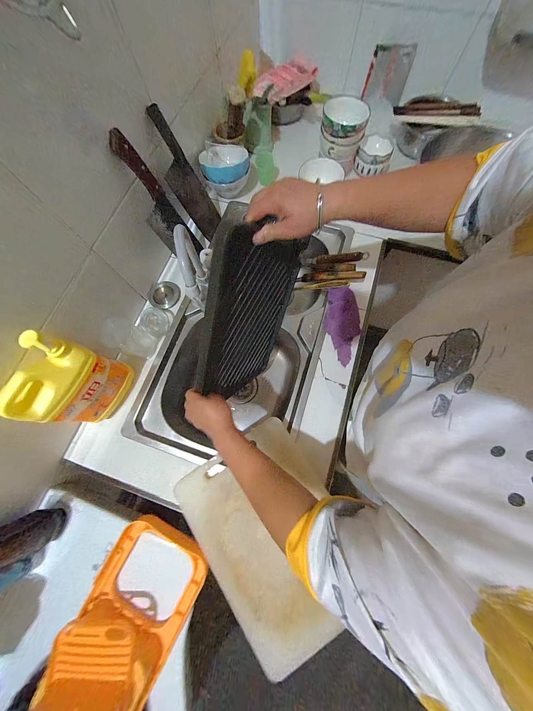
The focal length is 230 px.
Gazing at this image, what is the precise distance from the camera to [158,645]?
17.93 inches

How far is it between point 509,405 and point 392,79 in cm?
118.7

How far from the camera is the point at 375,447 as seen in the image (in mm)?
282

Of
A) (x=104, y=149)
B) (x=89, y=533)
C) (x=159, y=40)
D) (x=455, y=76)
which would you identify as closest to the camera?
(x=104, y=149)

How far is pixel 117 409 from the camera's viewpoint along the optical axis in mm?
572

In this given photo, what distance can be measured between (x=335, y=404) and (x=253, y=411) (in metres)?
0.280

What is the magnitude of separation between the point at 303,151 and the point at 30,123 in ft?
2.894

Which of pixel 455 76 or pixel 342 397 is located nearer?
pixel 342 397

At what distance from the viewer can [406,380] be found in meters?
0.256

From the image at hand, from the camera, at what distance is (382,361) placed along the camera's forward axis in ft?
1.107

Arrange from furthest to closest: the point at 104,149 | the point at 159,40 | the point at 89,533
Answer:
1. the point at 159,40
2. the point at 89,533
3. the point at 104,149

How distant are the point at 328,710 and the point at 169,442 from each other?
554 millimetres

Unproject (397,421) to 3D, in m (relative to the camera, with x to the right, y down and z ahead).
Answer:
(0.141, 0.071, 0.248)

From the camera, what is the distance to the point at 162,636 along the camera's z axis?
0.463 metres

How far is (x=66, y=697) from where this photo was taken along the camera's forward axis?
15.15 inches

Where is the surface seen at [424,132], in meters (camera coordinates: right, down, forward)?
(0.480, -0.677, 0.699)

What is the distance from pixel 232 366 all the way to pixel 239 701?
25.09 inches

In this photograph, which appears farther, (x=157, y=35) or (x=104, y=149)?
(x=157, y=35)

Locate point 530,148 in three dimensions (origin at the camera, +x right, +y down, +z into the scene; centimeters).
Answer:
(26.9, -21.1, 23.5)

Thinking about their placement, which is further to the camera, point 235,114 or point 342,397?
point 235,114

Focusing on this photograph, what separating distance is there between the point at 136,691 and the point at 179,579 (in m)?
0.148

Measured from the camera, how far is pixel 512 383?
16.5cm

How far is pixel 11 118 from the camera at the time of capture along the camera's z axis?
0.363m
